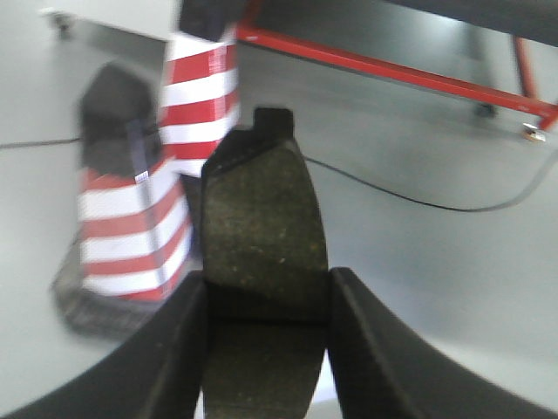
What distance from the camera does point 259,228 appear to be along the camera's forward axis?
11.8 centimetres

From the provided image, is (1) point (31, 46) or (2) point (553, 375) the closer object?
(2) point (553, 375)

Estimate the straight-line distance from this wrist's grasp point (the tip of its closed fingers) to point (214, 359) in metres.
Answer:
0.032

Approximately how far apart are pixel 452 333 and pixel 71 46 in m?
1.546

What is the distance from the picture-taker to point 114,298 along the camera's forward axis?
0.940 meters

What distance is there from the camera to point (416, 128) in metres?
1.627

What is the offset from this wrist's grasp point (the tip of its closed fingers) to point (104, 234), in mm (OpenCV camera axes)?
(-315, 52, 710)

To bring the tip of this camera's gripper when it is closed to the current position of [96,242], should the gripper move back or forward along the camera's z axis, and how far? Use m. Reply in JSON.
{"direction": "forward", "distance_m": 0.722}

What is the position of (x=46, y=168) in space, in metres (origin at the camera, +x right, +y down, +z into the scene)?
(-0.638, -0.067, 1.252)

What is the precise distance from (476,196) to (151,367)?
1.563m

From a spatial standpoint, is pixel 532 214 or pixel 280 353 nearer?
pixel 280 353

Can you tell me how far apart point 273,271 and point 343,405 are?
36 mm

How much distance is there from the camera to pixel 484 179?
151.1 cm

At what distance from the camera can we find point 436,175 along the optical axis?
4.896ft

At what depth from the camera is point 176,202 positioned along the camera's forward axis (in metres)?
0.891

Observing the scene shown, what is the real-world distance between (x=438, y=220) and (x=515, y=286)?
11.03 inches

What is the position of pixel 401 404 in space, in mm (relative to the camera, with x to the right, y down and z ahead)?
(20, 32, 64)

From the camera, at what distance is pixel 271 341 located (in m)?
0.118

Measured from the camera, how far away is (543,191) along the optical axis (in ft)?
4.939

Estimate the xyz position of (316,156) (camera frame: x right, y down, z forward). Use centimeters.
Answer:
(16.4, -11.8, 147.5)

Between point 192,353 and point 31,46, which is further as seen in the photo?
point 31,46

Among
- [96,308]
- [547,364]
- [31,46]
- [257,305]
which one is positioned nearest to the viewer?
[257,305]

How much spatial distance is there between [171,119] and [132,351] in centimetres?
97.5

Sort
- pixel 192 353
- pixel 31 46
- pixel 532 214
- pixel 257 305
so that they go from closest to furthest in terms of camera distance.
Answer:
1. pixel 192 353
2. pixel 257 305
3. pixel 532 214
4. pixel 31 46

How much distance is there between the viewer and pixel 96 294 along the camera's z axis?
0.943m

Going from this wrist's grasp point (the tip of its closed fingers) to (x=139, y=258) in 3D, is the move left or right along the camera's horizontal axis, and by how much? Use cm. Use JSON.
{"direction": "left", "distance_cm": 25.3}

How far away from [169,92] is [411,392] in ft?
3.219
